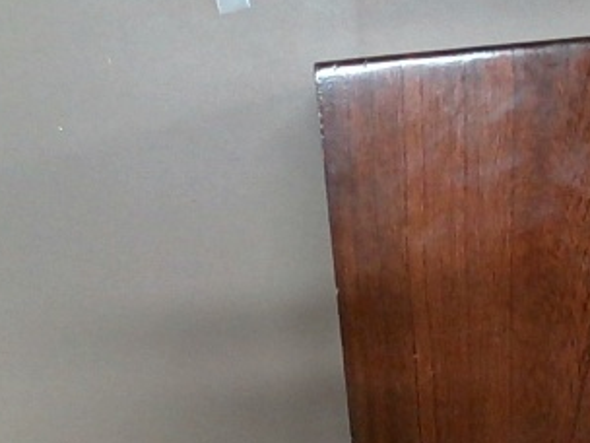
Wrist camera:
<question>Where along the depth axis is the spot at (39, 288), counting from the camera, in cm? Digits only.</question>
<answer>60.2</answer>
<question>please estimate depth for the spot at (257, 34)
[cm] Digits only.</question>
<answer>57.1</answer>
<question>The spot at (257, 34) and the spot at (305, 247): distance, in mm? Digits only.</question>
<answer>166</answer>
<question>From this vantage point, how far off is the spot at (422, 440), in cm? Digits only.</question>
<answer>38.5</answer>
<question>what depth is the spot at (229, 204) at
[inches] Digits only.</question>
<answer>23.1</answer>
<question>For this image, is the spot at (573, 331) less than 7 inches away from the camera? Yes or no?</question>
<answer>No</answer>
